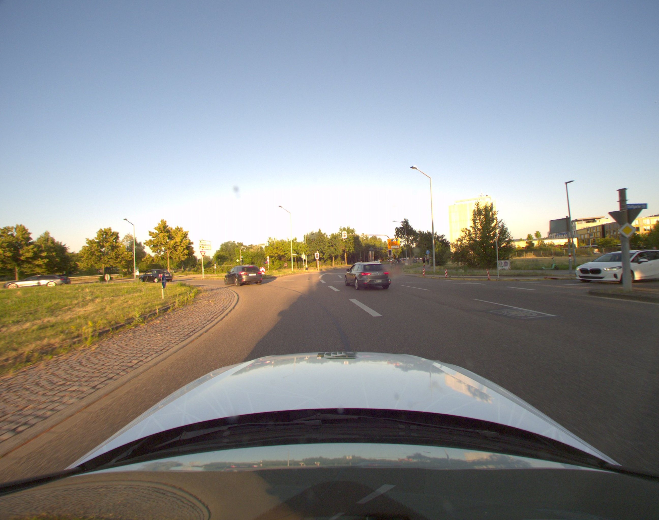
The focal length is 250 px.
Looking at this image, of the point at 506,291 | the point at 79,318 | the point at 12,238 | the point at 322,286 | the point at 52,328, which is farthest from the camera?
the point at 12,238

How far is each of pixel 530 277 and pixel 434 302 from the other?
13439 mm

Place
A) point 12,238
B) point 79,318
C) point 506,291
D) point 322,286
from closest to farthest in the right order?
point 79,318
point 506,291
point 322,286
point 12,238

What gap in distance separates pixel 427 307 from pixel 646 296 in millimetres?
6905

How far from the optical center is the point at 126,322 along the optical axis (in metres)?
5.81

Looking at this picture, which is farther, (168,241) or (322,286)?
(168,241)

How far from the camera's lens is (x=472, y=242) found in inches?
1130

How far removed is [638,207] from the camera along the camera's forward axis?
340 inches

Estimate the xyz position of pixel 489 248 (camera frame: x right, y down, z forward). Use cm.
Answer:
(1692, -110, 2691)

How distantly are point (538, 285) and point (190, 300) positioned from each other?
15851 millimetres

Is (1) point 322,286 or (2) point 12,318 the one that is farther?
(1) point 322,286

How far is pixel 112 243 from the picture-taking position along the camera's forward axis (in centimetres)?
4316

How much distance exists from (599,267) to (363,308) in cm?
1300

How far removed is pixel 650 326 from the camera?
494 centimetres

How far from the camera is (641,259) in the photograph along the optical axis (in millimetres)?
11611

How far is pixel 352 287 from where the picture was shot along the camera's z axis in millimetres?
13986

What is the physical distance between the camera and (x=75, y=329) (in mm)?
5078

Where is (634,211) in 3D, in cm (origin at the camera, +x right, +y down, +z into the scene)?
(1063, -164, 873)

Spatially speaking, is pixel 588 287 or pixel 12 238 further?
pixel 12 238

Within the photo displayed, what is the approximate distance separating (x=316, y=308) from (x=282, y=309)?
1092mm

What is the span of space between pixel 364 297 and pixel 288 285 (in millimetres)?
7938

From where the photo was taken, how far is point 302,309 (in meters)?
7.71

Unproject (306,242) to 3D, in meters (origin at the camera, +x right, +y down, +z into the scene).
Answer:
(-7.51, -4.36, 66.23)
